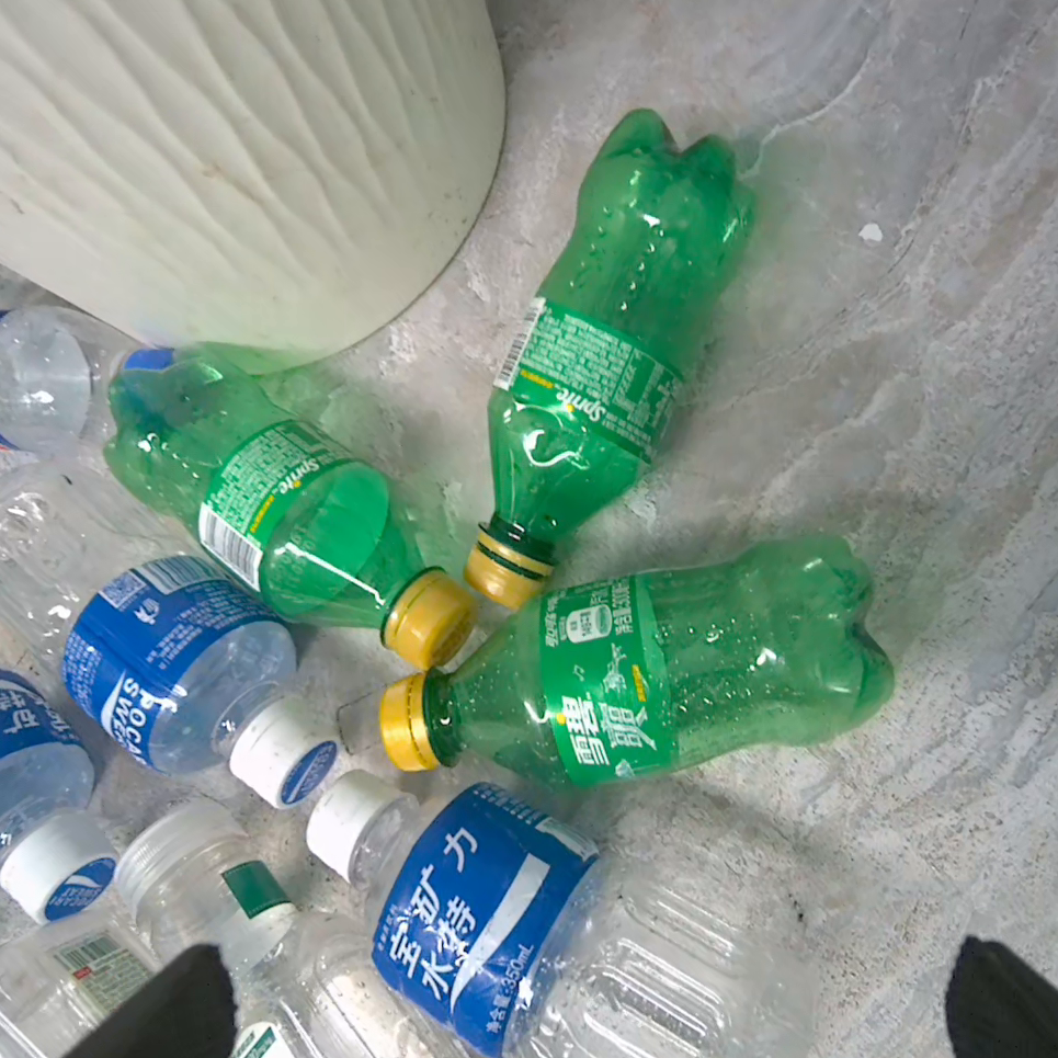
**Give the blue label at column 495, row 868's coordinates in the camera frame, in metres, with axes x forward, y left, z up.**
[0.213, 0.026, -0.082]

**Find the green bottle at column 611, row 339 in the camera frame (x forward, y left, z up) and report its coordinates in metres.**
[0.238, -0.008, 0.067]

